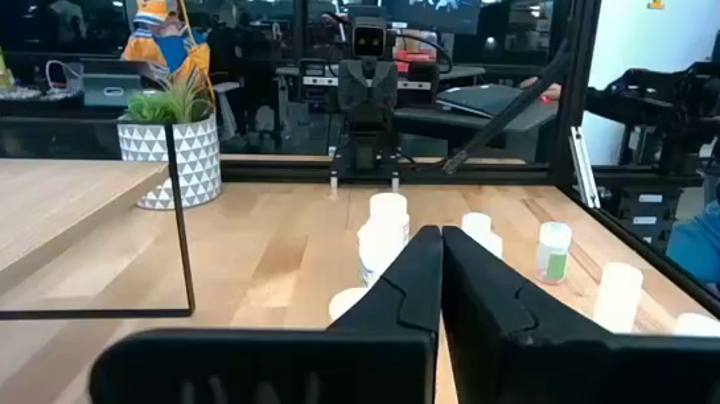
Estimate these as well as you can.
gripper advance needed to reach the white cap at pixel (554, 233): 12 in
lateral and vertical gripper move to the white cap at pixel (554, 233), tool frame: right 6 in, down 6 in
